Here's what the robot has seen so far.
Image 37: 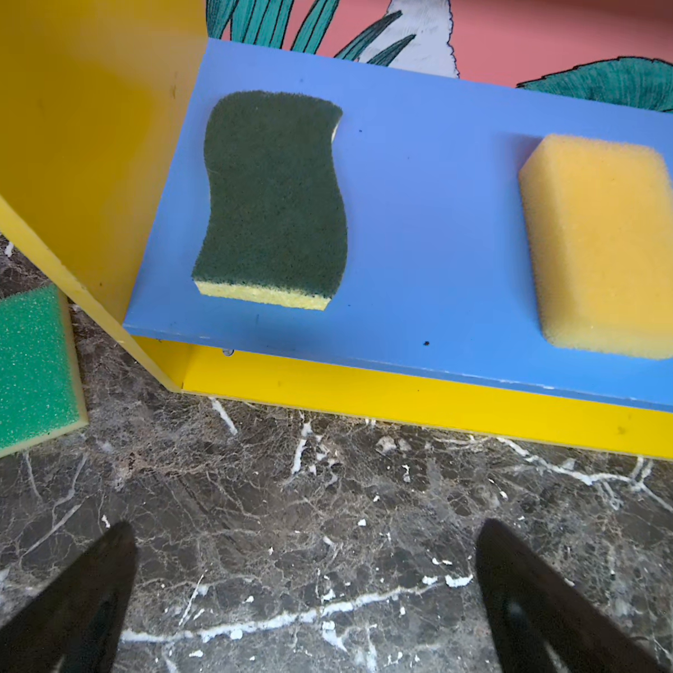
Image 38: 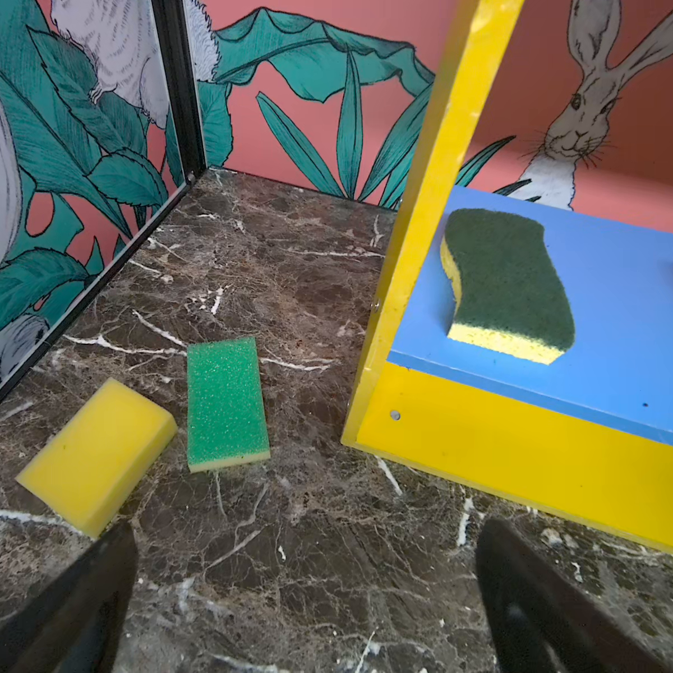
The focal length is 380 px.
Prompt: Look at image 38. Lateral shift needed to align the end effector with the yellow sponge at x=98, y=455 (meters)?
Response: 0.159 m left.

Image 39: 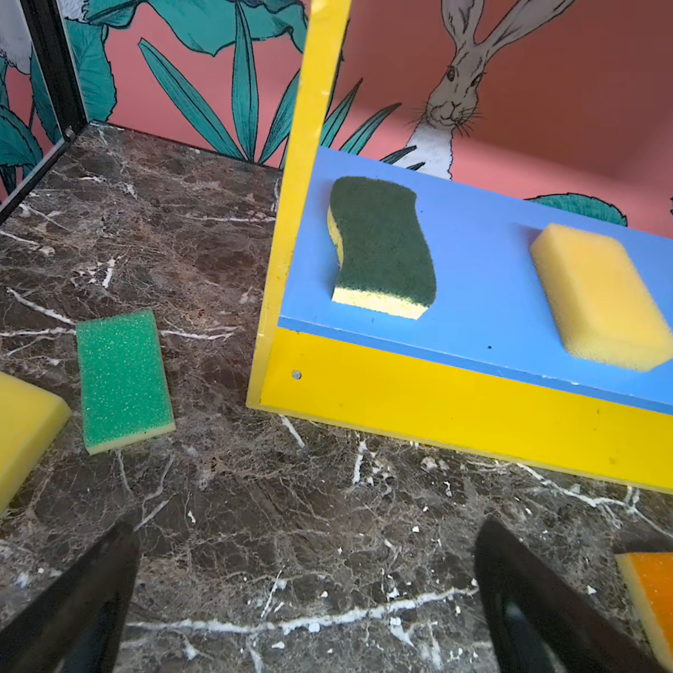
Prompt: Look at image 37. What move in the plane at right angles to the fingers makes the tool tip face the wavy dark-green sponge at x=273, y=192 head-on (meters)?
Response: 0.012 m left / 0.058 m up.

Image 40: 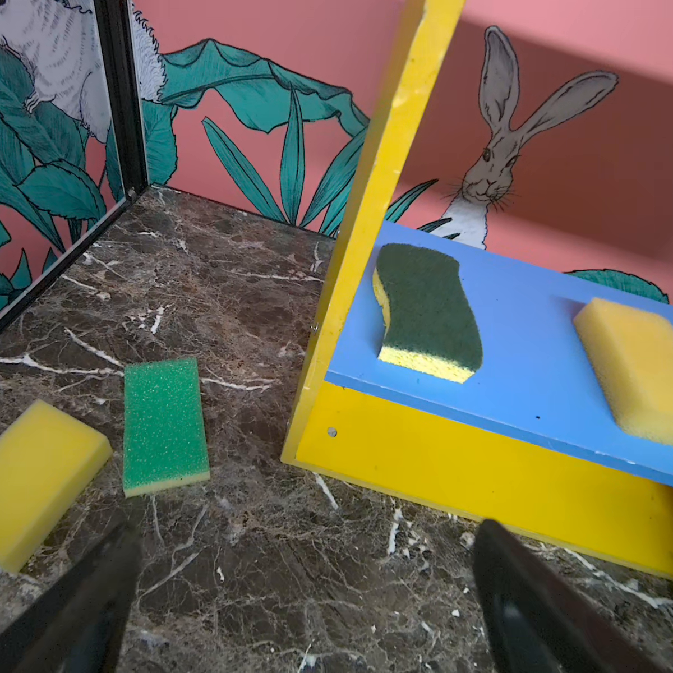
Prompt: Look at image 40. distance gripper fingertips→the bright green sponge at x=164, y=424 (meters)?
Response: 0.278 m.

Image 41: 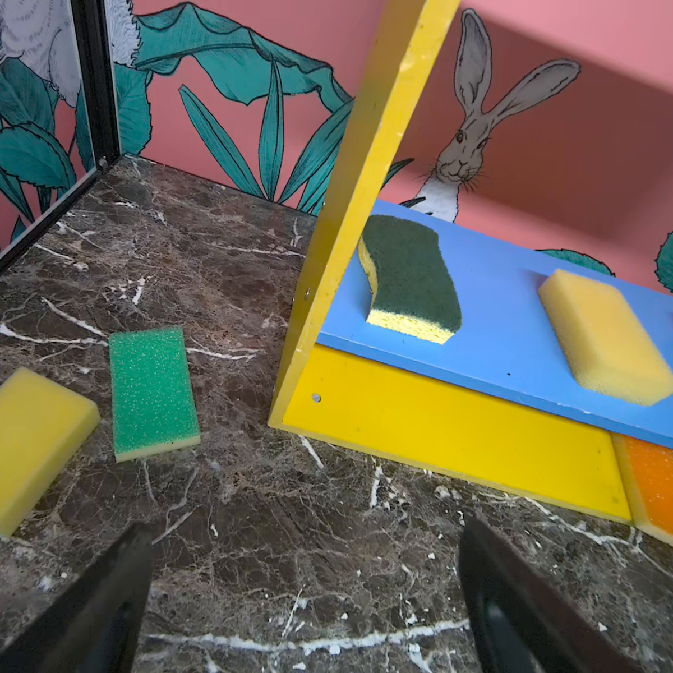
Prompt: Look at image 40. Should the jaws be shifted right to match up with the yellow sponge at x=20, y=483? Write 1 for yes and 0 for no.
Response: 0

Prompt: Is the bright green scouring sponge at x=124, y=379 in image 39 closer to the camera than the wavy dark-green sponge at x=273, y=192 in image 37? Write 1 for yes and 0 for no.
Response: 0

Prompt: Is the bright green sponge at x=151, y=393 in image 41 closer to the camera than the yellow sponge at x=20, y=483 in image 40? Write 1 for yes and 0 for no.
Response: 0

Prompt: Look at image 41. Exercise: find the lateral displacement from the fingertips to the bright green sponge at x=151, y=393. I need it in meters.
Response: 0.132 m left.

